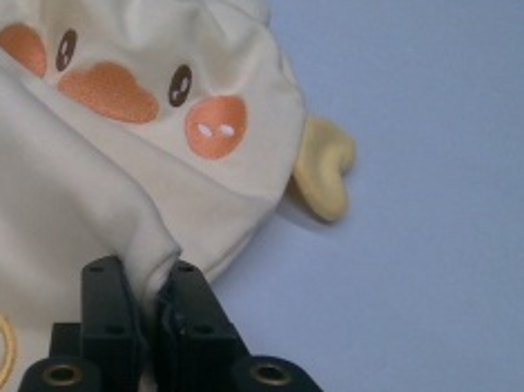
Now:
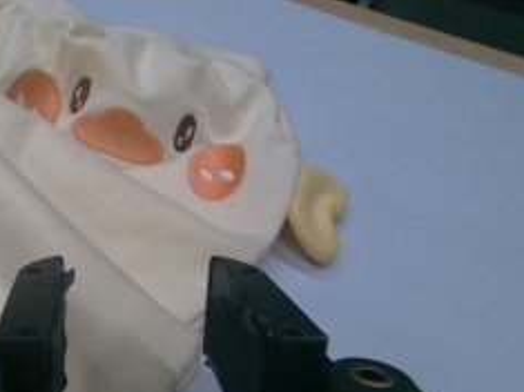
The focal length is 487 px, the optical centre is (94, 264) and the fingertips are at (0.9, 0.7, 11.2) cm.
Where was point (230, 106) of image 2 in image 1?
[228, 53]
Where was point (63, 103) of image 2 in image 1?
[49, 60]
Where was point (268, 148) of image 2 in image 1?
[270, 98]
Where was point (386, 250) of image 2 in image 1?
[397, 203]
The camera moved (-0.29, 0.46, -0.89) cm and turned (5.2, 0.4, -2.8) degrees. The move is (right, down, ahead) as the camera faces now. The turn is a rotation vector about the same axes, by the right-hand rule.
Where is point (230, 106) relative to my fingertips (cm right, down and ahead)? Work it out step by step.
Same point in image 1: (228, 53)
Lens distortion: small
Corrected for the turn = (228, 53) rotated by (-5.2, -0.4, 2.8) degrees = (229, 110)
Disparity in y = 110 - 106 = 4 px, too small to triangulate
Depth by eye: about 21.0 cm
Right of the camera = (x - centre x) * depth / focal length = (230 - 94) * 21.0 / 487 = 5.9 cm
Down from the camera = (y - centre y) * depth / focal length = (106 - 264) * 21.0 / 487 = -6.8 cm
From the fingertips = (right, down, depth) - fingertips = (5.9, -6.8, 21.0) - (0.9, 0.7, 11.2) = (5.0, -7.5, 9.8) cm
If I closed now, would that point be between the fingertips? no
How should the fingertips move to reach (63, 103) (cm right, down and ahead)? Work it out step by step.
Same point in image 1: (49, 60)
Lens distortion: small
Corrected for the turn = (49, 60) rotated by (-5.2, -0.4, 2.8) degrees = (56, 108)
Disparity in x = 56 - 63 = -7 px, too small to triangulate
Depth by eye: about 21.7 cm
Right of the camera = (x - centre x) * depth / focal length = (63 - 94) * 21.7 / 487 = -1.4 cm
Down from the camera = (y - centre y) * depth / focal length = (103 - 264) * 21.7 / 487 = -7.2 cm
From the fingertips = (right, down, depth) - fingertips = (-1.4, -7.2, 21.7) - (0.9, 0.7, 11.2) = (-2.3, -7.9, 10.5) cm
If I closed now, would that point be between the fingertips? no
